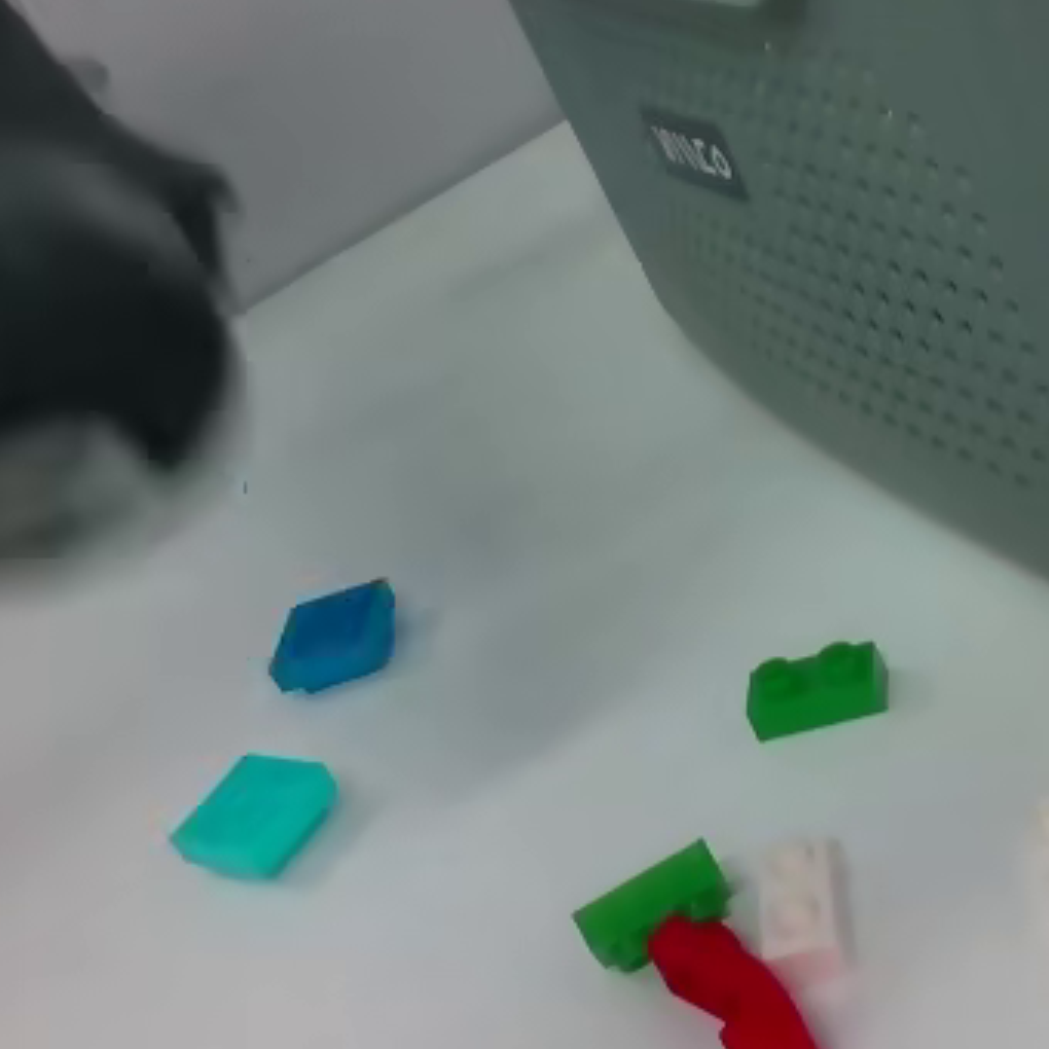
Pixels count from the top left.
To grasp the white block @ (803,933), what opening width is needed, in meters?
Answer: 0.016 m
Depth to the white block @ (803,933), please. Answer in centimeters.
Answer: 36.9 cm
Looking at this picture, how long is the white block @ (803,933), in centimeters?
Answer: 3.0 cm
